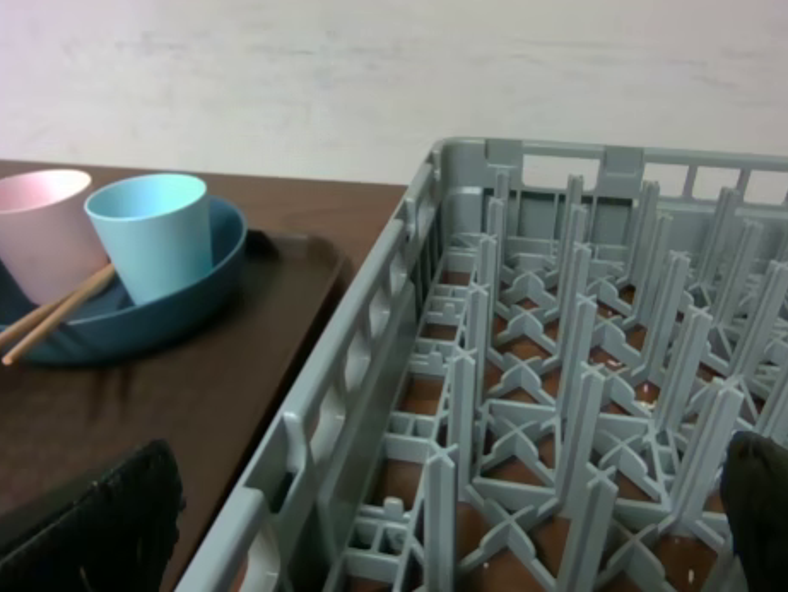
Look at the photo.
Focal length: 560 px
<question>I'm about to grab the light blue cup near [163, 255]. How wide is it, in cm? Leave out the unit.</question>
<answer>6.9</answer>
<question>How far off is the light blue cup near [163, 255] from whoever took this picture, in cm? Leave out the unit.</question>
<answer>36.1</answer>
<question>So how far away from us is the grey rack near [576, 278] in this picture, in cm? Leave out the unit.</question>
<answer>33.7</answer>
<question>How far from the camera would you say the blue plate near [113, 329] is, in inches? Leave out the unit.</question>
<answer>13.2</answer>
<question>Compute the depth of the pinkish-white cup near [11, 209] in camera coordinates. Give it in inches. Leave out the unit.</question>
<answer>15.1</answer>
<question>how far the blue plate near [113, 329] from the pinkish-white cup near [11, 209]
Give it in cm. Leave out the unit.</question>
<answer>13.7</answer>
